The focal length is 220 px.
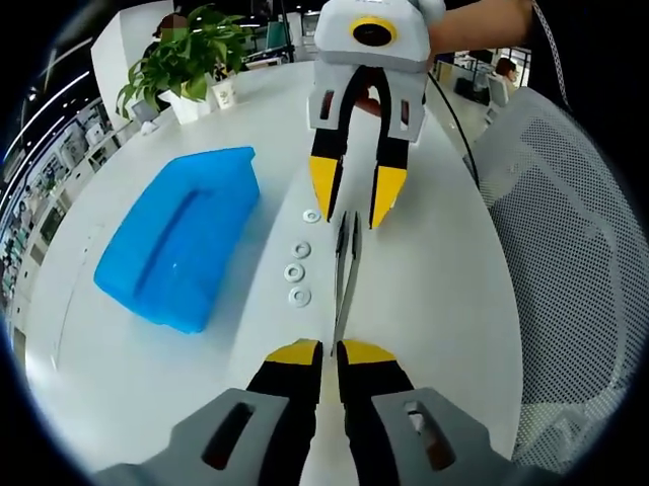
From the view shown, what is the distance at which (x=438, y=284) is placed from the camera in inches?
5.77

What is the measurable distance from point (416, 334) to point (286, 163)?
0.229 meters

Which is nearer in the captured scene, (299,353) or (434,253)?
(299,353)

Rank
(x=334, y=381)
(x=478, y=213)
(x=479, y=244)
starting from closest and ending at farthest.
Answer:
(x=334, y=381) < (x=479, y=244) < (x=478, y=213)

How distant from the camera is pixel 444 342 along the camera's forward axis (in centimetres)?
12.0

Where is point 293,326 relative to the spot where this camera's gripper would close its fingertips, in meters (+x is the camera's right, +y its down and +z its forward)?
(-0.026, -0.003, 0.019)

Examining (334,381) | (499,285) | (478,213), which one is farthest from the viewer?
(478,213)

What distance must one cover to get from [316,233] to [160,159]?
40.2 cm

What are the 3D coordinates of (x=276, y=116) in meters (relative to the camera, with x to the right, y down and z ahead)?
(-0.101, -0.248, 0.358)

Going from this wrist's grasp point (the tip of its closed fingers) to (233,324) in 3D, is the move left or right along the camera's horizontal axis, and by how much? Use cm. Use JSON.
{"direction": "left", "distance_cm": 7.1}

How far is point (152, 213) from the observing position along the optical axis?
0.170 metres

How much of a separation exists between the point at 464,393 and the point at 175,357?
21.2 cm

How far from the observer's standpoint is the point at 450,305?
0.444ft

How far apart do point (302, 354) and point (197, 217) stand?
0.611ft

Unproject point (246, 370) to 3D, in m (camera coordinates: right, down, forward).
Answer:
(-0.053, 0.084, 0.116)

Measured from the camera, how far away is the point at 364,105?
17.2 cm

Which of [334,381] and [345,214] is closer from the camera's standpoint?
[334,381]

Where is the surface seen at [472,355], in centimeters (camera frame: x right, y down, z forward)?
(10.2, 8.0, 11.0)

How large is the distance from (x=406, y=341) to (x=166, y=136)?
683 mm

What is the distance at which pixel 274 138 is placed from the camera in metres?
0.295

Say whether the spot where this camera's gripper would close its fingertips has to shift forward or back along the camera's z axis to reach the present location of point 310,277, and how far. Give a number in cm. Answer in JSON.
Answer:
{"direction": "forward", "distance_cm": 4.0}

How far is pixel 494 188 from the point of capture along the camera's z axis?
231mm

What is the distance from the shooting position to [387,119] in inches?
5.10

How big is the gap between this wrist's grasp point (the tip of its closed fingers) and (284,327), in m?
0.038

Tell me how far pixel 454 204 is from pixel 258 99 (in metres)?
0.551

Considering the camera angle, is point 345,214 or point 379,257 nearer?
point 379,257

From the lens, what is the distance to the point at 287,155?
0.260 m
